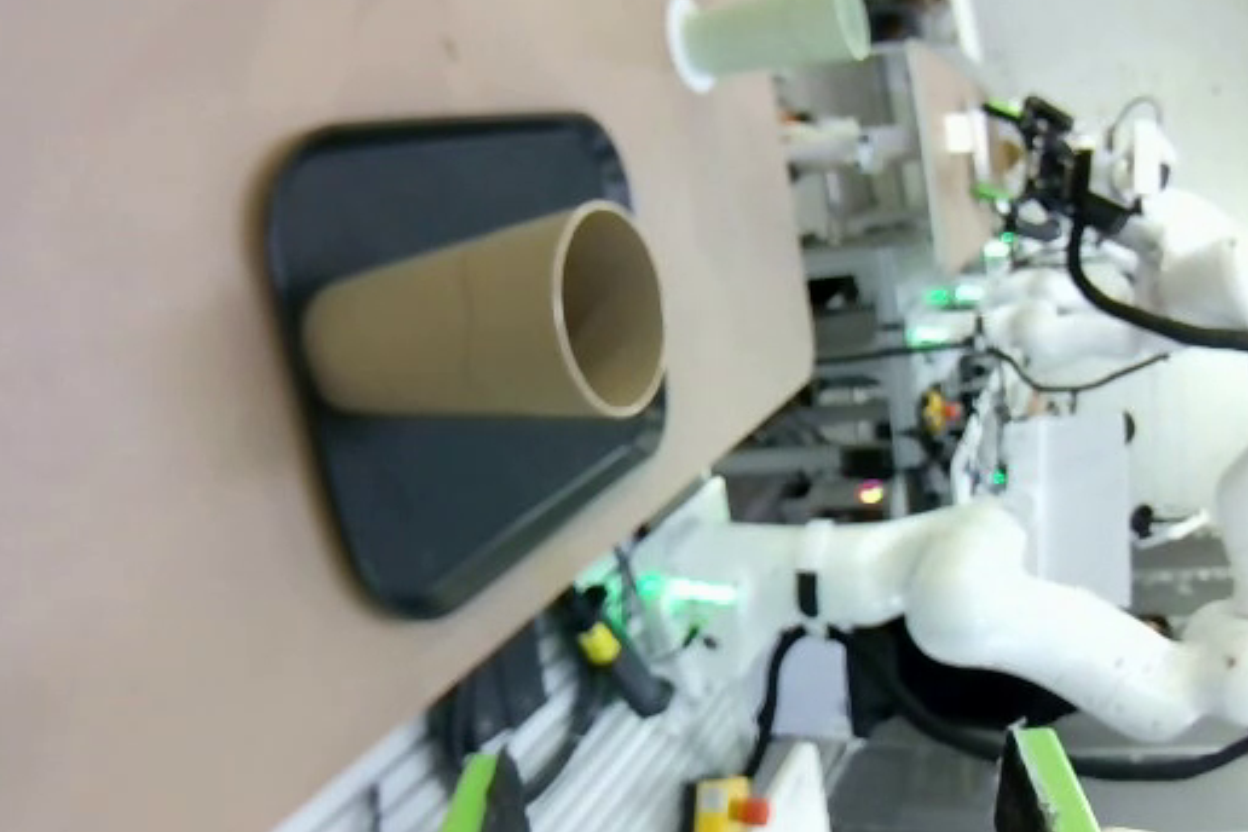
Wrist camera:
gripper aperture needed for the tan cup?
73 millimetres

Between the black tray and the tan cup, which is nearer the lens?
The tan cup

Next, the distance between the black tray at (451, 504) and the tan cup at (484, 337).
181 millimetres

